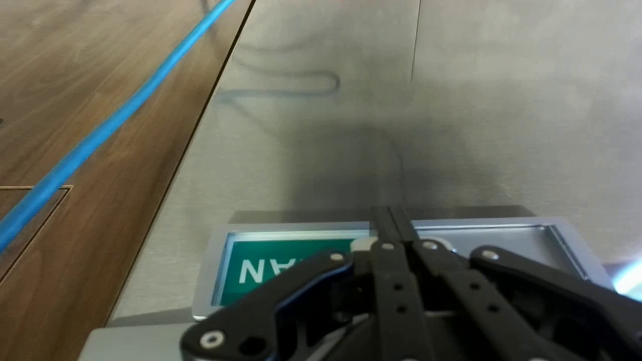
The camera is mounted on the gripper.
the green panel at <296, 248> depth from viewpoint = 17.8 centimeters
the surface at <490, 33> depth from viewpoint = 42.4 centimeters
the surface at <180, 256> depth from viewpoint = 18.1 centimeters
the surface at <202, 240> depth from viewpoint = 18.9 centimeters
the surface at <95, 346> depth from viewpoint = 14.5 centimeters
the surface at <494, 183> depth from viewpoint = 22.0 centimeters
